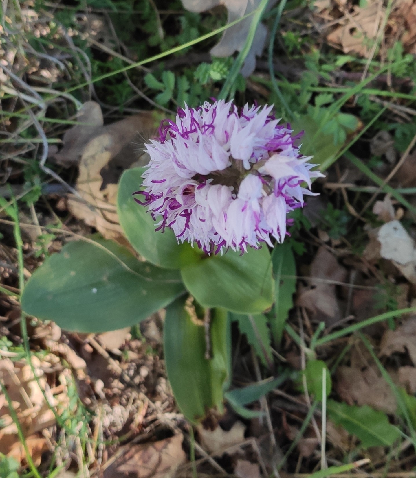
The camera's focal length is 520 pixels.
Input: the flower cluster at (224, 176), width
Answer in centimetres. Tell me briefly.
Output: The flower cluster at (224, 176): about 5.5 cm.
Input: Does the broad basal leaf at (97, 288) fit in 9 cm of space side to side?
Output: Yes
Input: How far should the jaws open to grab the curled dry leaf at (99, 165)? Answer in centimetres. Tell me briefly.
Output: 3.5 cm
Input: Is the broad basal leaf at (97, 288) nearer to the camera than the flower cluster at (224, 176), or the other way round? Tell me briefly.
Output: The flower cluster, by the look of it.
